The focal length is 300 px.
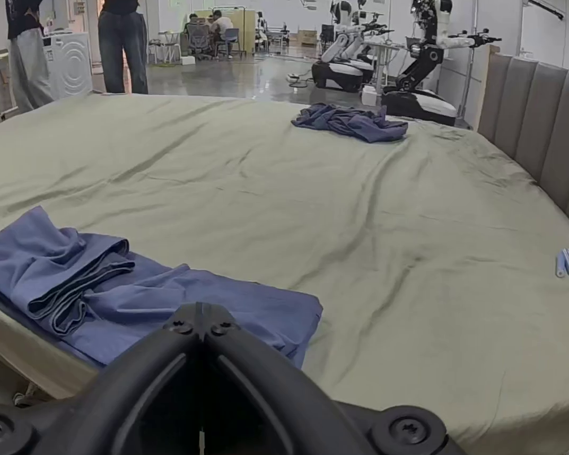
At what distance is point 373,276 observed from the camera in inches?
15.74

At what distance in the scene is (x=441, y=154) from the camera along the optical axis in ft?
2.755

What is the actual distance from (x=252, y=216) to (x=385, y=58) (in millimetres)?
4322

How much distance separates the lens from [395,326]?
1.101ft

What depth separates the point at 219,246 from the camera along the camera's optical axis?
1.331 ft

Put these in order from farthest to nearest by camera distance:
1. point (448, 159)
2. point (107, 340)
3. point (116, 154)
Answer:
point (448, 159) → point (116, 154) → point (107, 340)

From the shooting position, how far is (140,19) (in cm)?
166.9

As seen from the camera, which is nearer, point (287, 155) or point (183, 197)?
point (183, 197)

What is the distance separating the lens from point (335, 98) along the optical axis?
3.552 m

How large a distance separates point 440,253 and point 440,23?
8.186 feet

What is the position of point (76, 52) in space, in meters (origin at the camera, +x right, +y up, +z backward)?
(-2.072, 1.804, -2.207)

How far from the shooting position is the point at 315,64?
3.893m

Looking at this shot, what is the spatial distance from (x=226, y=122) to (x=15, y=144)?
675 millimetres

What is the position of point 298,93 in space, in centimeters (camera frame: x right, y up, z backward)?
(24.2, 167.9, -362.1)

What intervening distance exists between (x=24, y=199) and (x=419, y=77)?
9.644 feet

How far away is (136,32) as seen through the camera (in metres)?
1.687

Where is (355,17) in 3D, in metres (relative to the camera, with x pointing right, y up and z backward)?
(1.199, 2.870, -3.576)

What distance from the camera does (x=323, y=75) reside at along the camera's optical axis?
3.864 meters

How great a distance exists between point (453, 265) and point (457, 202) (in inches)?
9.00

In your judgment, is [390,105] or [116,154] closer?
[116,154]

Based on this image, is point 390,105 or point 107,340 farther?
point 390,105

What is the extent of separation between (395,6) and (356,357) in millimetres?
6582

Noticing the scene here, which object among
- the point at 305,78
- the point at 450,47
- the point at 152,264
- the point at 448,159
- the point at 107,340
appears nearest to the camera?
the point at 107,340
